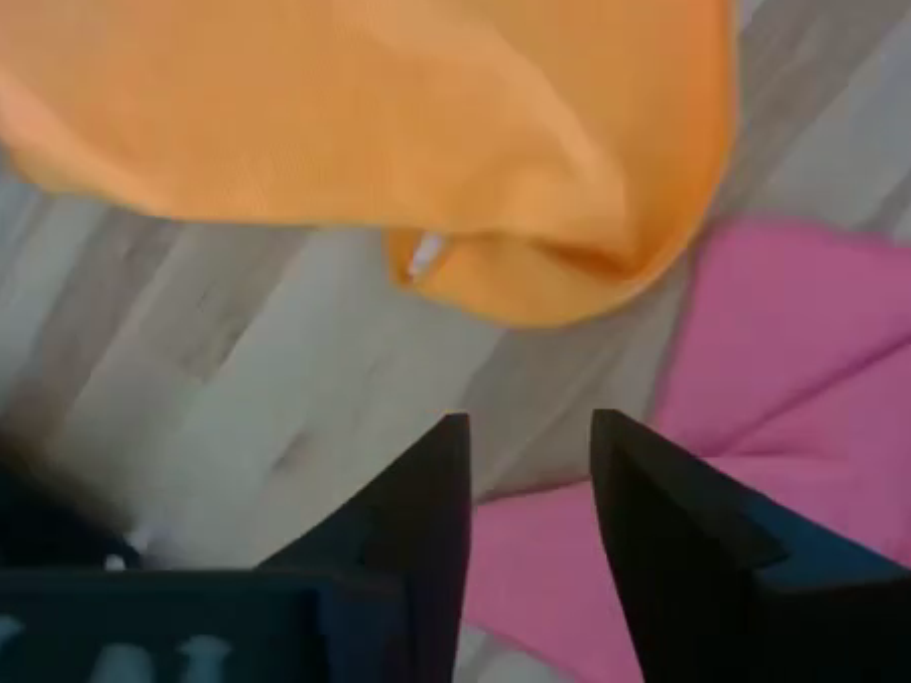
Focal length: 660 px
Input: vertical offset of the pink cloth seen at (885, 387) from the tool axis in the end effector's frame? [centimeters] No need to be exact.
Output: 6 cm down.
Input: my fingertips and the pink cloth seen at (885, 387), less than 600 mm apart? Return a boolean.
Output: True
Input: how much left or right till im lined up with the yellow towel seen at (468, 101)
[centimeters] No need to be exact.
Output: 1 cm to the left.
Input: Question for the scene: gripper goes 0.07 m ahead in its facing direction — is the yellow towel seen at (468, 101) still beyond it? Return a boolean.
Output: True
